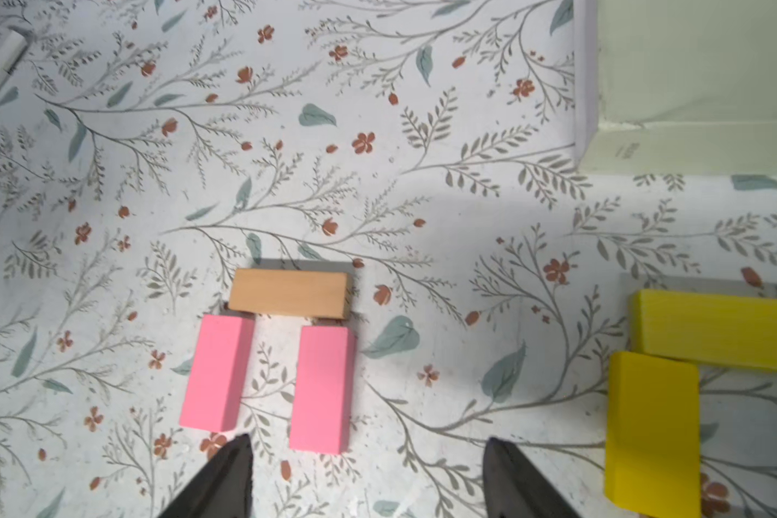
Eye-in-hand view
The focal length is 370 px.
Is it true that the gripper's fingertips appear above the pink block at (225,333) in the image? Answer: no
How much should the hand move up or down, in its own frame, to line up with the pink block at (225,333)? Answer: down 5.2 centimeters
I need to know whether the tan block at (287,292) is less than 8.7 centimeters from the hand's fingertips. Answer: no
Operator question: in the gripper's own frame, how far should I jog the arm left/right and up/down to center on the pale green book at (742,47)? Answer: right 17.1 centimeters and up 9.1 centimeters
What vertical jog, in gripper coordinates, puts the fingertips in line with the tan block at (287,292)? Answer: down 3.0 centimeters
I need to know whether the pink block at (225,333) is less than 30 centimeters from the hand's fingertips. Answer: yes
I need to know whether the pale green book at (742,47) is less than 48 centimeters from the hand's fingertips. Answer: yes
